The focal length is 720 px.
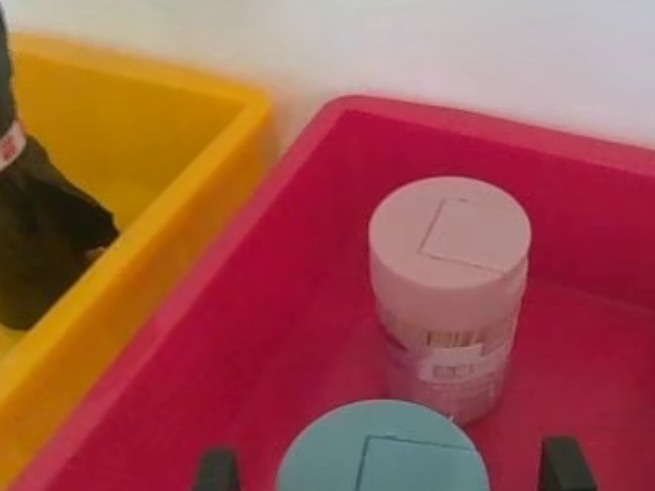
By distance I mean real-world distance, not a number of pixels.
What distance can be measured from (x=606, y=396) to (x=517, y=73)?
12.7 centimetres

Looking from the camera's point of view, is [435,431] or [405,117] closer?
[435,431]

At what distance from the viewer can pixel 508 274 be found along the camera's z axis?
0.205 meters

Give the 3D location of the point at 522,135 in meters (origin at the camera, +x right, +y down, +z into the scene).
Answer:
(0.074, -0.041, 0.273)

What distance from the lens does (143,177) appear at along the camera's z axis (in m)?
0.357

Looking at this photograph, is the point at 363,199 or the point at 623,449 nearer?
the point at 623,449

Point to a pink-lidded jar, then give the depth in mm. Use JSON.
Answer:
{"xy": [449, 294], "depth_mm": 204}

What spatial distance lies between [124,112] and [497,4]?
0.565 ft

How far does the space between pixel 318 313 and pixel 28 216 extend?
0.118 m

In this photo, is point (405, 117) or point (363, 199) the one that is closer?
point (405, 117)

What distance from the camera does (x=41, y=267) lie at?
0.286 m

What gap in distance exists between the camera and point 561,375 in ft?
0.889

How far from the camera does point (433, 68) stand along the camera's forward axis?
0.949 ft

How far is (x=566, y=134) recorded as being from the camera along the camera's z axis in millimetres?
272

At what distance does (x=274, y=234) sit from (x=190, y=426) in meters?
0.073

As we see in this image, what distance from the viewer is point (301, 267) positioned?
0.941 feet

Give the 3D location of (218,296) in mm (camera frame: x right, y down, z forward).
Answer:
(-35, 17, 234)

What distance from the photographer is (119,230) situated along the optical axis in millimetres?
344
